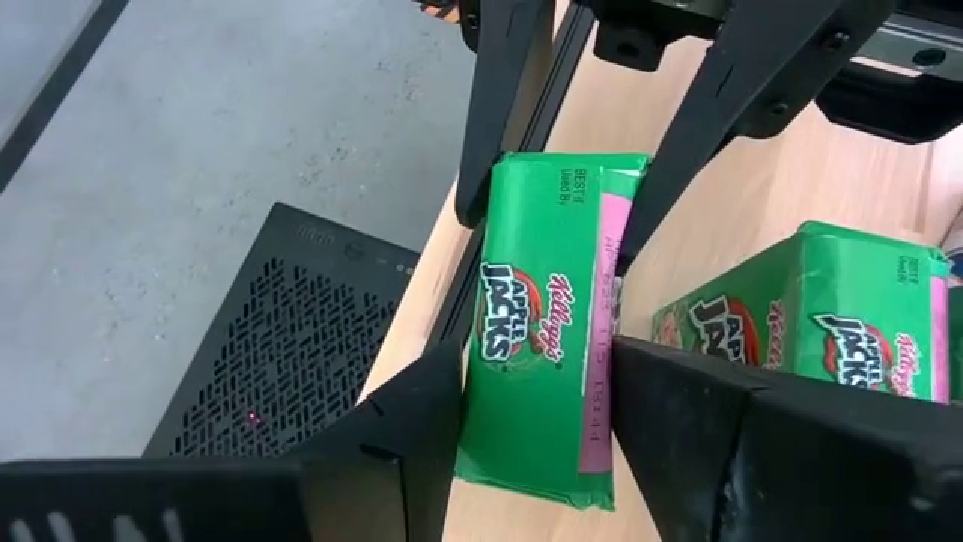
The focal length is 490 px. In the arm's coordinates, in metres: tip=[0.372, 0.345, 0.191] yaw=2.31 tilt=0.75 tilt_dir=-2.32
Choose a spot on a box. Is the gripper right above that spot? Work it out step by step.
Box: at (543, 325)
Where the gripper would land: (530, 360)
Gap right in the picture ~ 0.003 m
Gap up in the picture ~ 0.003 m
Picture right, in the arm's axes = (cos(yaw), sin(yaw)) = (cos(2.31), sin(2.31)) = (-0.674, 0.739)
Picture up, in the arm's axes = (-sin(yaw), cos(yaw)) = (-0.739, -0.674)
Move = gap right * picture right + gap up * picture up = 0.003 * (-0.674, 0.739) + 0.003 * (-0.739, -0.674) = (-0.004, 0.000) m
New position = tip + move = (0.372, 0.345) + (-0.004, 0.000) = (0.368, 0.345) m
Length of the move = sqrt((-0.004)**2 + 0.000**2) = 0.004 m
Lined up (within 0.02 m)? 0.004 < 0.02, so yes
